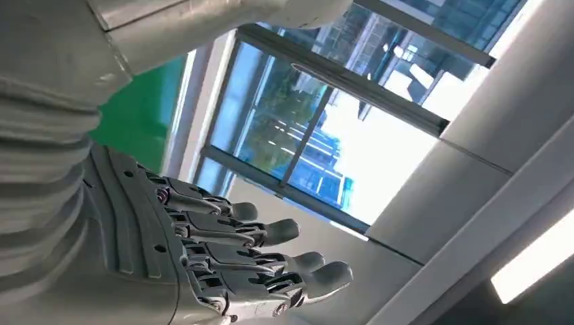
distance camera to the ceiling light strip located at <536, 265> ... 169 centimetres.
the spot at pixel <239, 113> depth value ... 335 centimetres.
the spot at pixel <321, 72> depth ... 291 centimetres.
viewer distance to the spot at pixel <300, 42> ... 288 centimetres.
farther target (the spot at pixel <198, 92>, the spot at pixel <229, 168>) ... The spot at pixel <229, 168>.
